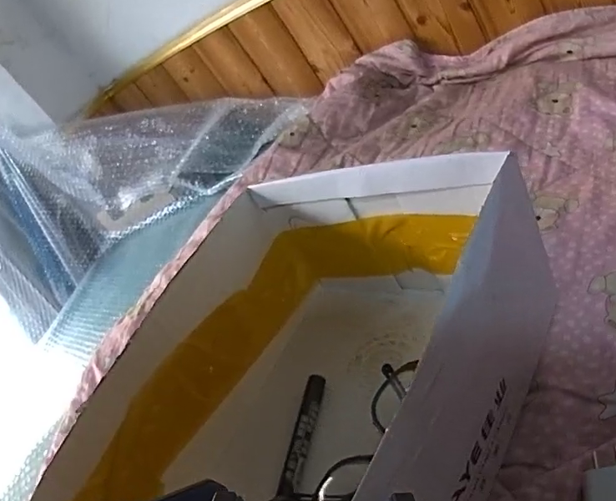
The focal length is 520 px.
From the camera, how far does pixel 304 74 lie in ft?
2.630

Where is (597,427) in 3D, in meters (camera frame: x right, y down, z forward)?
(0.165, 0.091, 0.245)

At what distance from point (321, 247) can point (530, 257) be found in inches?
7.31

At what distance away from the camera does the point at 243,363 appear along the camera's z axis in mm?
407

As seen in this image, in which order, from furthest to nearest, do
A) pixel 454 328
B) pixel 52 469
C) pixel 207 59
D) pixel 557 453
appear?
pixel 207 59
pixel 52 469
pixel 557 453
pixel 454 328

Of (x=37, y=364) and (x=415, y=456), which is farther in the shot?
(x=37, y=364)

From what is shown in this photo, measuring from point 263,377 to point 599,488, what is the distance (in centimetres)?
28.4

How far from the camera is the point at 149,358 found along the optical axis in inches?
13.62

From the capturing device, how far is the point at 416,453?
188mm

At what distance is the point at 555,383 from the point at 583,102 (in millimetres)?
337

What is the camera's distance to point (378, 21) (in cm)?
67.7

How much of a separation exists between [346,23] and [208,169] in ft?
1.037

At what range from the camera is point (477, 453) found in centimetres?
23.2

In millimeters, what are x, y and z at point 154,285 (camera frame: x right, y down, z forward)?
(-188, 39, 615)

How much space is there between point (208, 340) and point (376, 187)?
0.555ft

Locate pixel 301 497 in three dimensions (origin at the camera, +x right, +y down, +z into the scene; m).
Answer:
(-0.004, 0.158, 0.306)

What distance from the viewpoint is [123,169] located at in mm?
902

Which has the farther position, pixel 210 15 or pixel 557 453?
pixel 210 15

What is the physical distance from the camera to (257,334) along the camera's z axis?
421 mm

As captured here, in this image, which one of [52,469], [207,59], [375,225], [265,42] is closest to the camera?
[52,469]

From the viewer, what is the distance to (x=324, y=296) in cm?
45.9

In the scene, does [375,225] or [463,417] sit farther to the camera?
[375,225]

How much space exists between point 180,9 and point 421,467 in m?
0.832
